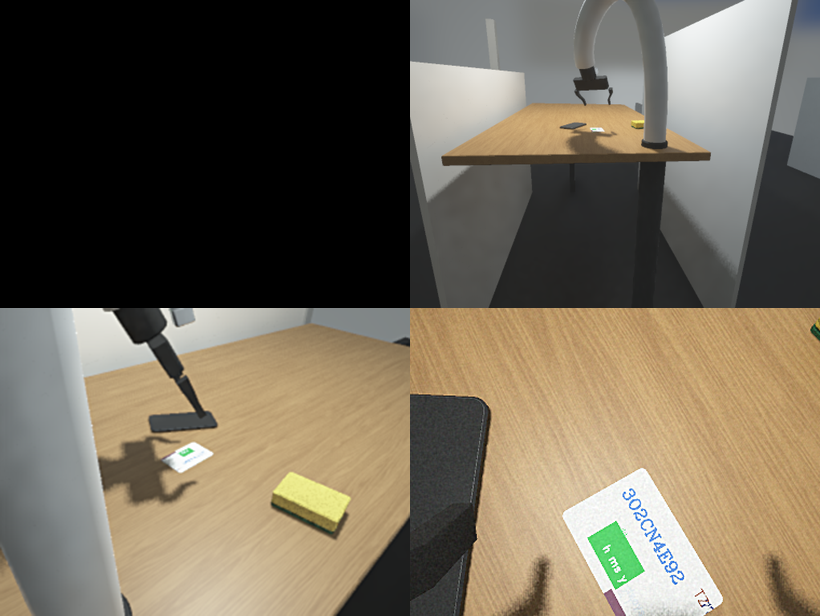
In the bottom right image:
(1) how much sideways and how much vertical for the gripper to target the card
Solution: 5 mm left; 63 mm down.
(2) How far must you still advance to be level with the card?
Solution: 87 mm.
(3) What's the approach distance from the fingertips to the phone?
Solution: 92 mm.
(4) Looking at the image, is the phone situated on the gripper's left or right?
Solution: Left.
